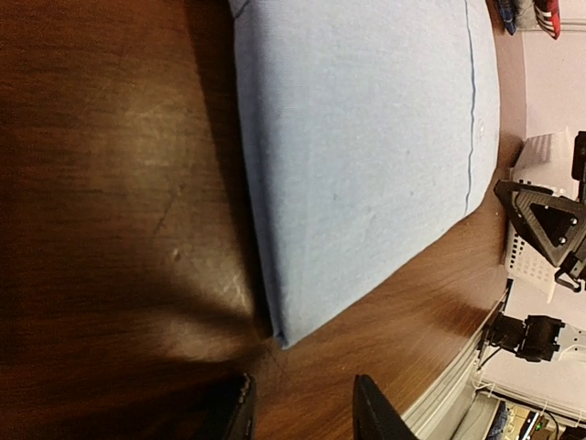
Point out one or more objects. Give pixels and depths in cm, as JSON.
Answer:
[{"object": "cloth", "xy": [366, 137], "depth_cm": 9.1}]

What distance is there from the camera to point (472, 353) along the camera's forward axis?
434 millimetres

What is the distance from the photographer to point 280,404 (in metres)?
0.108

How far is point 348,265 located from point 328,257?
0.038ft

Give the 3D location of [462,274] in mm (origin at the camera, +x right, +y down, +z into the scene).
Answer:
(154, 43, 262)

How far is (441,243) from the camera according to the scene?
0.199 metres

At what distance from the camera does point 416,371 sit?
0.729 ft

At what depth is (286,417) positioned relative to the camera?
113 millimetres

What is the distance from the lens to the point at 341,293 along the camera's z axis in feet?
0.338

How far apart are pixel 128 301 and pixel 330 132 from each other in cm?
6.7

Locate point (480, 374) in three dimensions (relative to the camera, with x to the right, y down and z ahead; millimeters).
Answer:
(450, 363, 624)

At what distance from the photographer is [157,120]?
61mm

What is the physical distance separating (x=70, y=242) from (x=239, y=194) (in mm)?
44

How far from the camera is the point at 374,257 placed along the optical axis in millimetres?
111

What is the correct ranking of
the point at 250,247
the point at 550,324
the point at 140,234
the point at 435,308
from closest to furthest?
1. the point at 140,234
2. the point at 250,247
3. the point at 435,308
4. the point at 550,324

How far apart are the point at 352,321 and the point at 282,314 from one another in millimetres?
55

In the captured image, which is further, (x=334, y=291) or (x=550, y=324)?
(x=550, y=324)

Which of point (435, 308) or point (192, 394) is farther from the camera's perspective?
point (435, 308)
